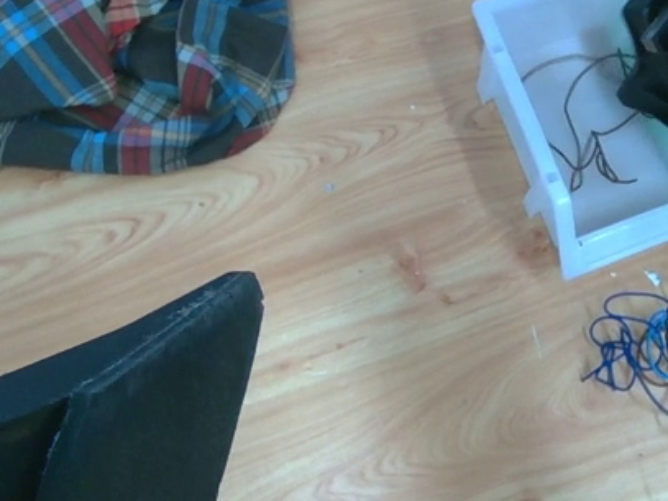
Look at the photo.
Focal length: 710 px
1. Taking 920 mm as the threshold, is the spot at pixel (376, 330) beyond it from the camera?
no
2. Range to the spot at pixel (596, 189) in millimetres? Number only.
476
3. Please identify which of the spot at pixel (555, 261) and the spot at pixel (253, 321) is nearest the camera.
spot at pixel (253, 321)
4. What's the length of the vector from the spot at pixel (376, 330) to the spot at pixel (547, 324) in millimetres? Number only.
114
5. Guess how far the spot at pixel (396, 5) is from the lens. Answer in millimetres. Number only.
519
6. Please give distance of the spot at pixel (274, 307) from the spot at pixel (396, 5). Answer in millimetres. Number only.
237
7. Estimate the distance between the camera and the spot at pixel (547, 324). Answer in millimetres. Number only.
464
